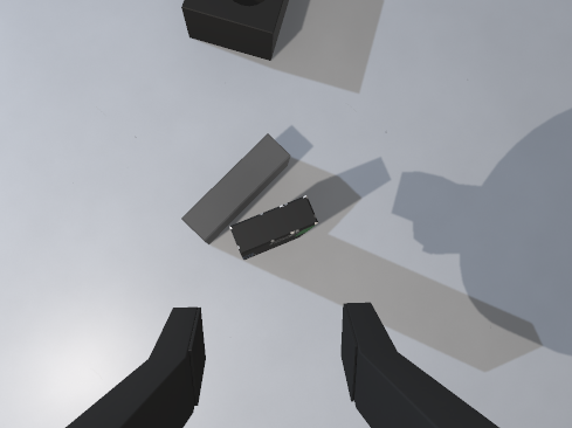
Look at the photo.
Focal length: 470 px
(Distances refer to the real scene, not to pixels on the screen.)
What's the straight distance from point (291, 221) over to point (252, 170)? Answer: 6.8 cm
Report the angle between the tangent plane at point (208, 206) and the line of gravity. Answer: 90 deg
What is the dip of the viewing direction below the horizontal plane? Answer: 82 deg
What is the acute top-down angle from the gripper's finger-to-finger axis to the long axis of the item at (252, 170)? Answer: 44 deg
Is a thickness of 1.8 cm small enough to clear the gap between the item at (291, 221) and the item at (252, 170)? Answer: no
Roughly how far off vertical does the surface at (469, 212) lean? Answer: 90 deg
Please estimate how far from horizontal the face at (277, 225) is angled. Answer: 0 deg
